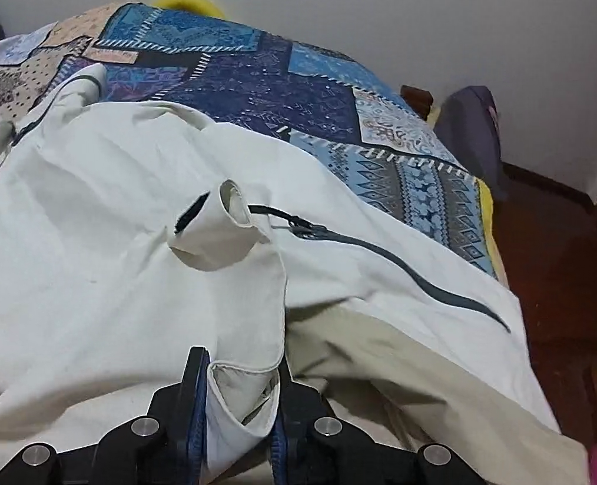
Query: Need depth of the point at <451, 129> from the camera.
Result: The depth of the point at <451, 129> is 124.3 cm.
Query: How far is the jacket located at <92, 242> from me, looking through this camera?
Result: Along the camera's viewing axis, the jacket located at <92, 242> is 16.3 cm out.
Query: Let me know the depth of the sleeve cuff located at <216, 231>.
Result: Measured from the camera, the sleeve cuff located at <216, 231> is 14.3 cm away.
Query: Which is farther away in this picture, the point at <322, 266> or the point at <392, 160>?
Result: In terms of distance to the camera, between the point at <322, 266> and the point at <392, 160> the larger belongs to the point at <392, 160>.
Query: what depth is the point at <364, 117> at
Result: From where the picture was taken, the point at <364, 117> is about 37.2 cm away.
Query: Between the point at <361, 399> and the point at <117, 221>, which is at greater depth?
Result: When the point at <361, 399> and the point at <117, 221> are compared by camera distance, the farther is the point at <117, 221>.
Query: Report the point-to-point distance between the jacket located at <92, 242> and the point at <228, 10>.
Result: The 3D distance between the jacket located at <92, 242> and the point at <228, 10> comes to 127.8 cm.
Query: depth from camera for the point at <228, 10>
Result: From the lens, the point at <228, 10> is about 110.9 cm away.
